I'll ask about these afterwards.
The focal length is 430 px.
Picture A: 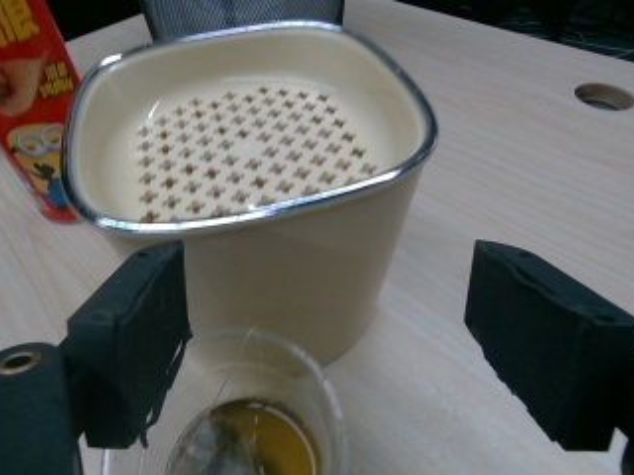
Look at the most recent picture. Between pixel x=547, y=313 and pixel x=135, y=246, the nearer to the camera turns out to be pixel x=547, y=313.
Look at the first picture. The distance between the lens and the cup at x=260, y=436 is 170 mm.
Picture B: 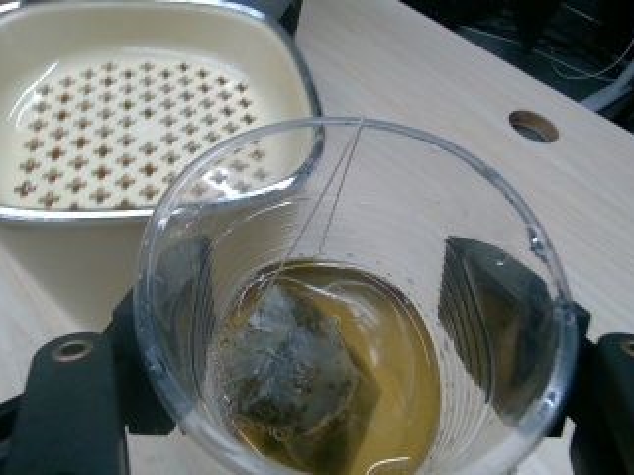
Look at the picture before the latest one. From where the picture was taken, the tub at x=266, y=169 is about 187 mm away.
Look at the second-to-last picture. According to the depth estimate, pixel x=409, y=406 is 221 mm from the camera.
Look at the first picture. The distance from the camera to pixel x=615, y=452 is 208 mm.
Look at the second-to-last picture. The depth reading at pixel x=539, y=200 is 322 mm.
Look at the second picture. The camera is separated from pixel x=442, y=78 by 458 mm.
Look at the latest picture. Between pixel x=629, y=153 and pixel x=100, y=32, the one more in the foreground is pixel x=100, y=32.
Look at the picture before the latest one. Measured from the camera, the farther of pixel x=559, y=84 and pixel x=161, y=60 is pixel x=559, y=84.
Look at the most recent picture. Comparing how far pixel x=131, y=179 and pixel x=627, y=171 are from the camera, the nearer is pixel x=131, y=179.
